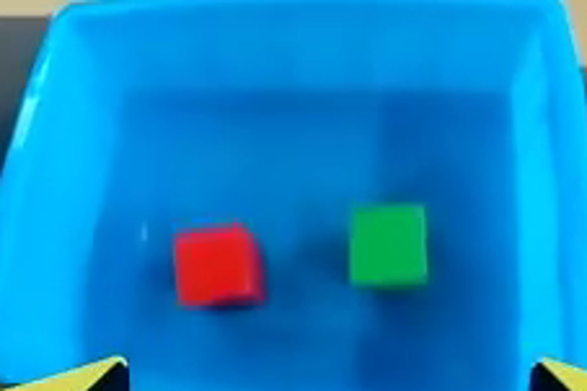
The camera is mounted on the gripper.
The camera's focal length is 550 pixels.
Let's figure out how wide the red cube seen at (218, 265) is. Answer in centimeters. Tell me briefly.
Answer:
Somewhere near 3.7cm.
